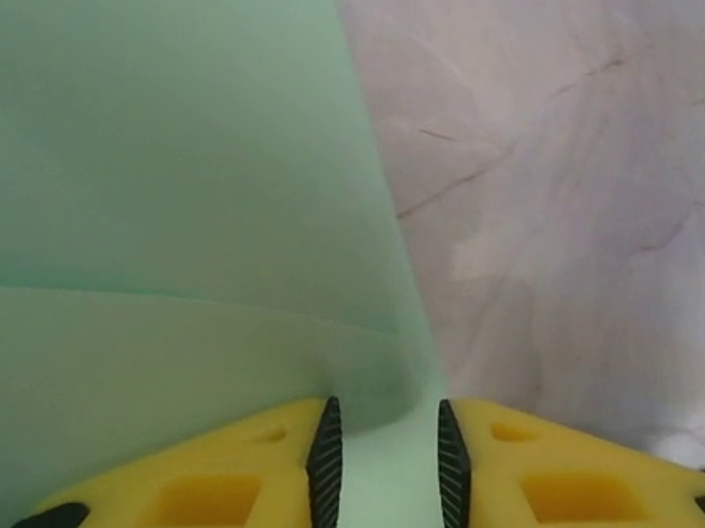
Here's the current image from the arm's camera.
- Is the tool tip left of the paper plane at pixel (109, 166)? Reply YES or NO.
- NO
